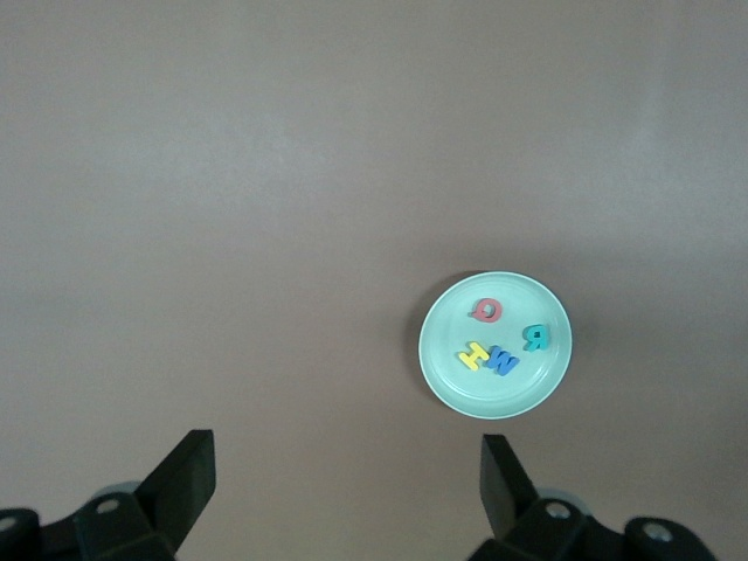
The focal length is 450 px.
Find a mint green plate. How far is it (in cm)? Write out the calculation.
Location: (507, 382)
Edge pixels: (441, 399), (549, 291)
Apparent size = √((549 - 441)² + (399 - 291)²) = 153 px
Physical size ≈ 19.9 cm
Distance = focal length × physical size / apparent size = 450 × 19.9 / 153 = 58.5 cm
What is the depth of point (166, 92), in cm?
55.5
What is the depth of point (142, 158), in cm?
56.8
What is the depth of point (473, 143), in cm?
56.6
